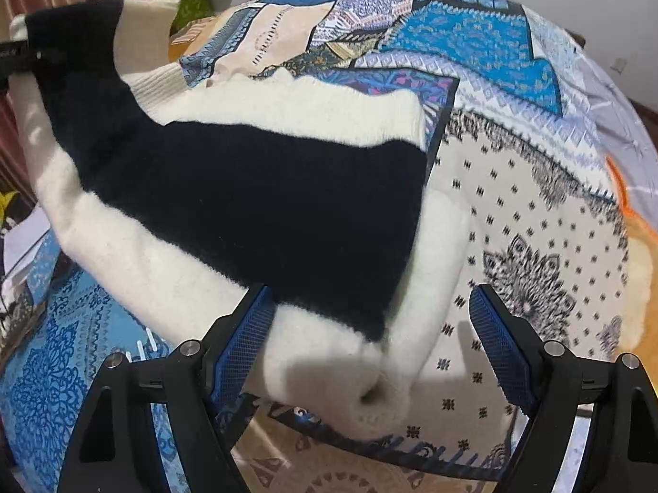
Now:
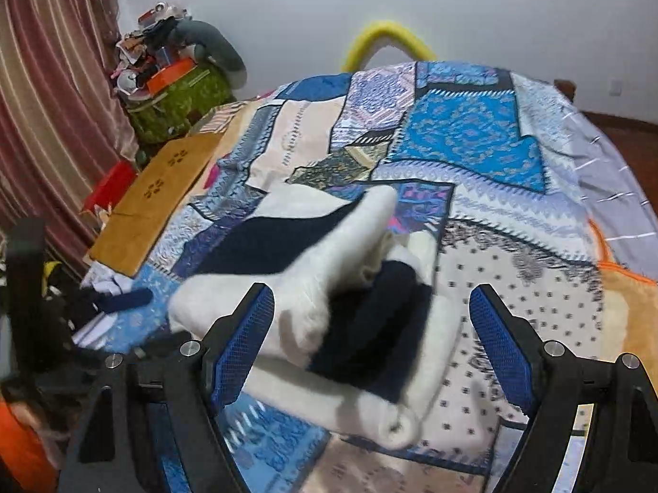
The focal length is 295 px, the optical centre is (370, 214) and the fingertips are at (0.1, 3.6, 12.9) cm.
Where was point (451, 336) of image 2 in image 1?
[457, 254]
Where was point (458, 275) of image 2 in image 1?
[465, 174]
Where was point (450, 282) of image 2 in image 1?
[454, 180]
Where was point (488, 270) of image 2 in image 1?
[503, 177]
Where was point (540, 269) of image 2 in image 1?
[563, 193]
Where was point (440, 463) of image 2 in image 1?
[437, 466]
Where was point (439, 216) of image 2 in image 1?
[440, 104]
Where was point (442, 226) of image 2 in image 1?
[444, 114]
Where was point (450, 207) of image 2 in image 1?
[454, 99]
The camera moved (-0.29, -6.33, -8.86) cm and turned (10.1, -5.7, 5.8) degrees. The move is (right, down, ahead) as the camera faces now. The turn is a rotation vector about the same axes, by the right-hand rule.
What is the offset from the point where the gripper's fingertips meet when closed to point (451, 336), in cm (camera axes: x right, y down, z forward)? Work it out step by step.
Same point in image 1: (457, 254)
Lens distortion: too large to triangulate
Depth ~ 23.4 cm
Right of the camera ~ 7.1 cm
Down from the camera ~ 10.6 cm
From the fingertips = (right, down, depth) - fingertips = (7.1, 10.6, 23.4) - (0.1, 3.6, 12.9) = (7.0, 7.0, 10.5) cm
Between the fingers? no
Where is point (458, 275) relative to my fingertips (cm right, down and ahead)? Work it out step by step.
Same point in image 1: (465, 174)
Lens distortion: too large to triangulate
Depth ~ 29.0 cm
Right of the camera ~ 9.1 cm
Down from the camera ~ 6.3 cm
From the fingertips = (right, down, depth) - fingertips = (9.1, 6.3, 29.0) - (0.1, 3.6, 12.9) = (9.0, 2.7, 16.1) cm
Between the fingers? no
